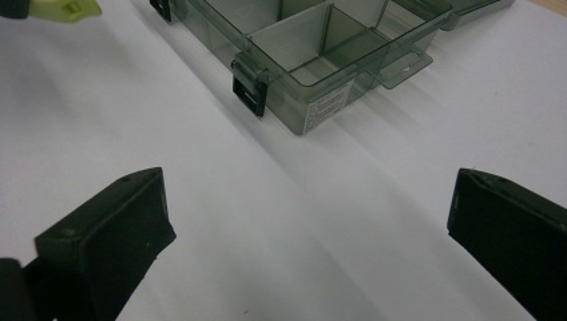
Q1. Is point (213, 264) more than 8 cm from where the picture was taken?
A1. Yep

Q2. Distance from camera: which is greater, point (264, 92) or the open grey compartment box @ (314, 46)?
A2. The open grey compartment box @ (314, 46)

Q3. Point (368, 260) or point (50, 109), which one's closer?
A3. Point (368, 260)

Q4. Measure the straight-line distance from the open grey compartment box @ (314, 46) to point (50, 109). I need it in centimetres.
A4. 17.1 cm

Q5. Is point (151, 122) nearer to the camera than point (121, 194), or the other way round?
A5. Point (121, 194)

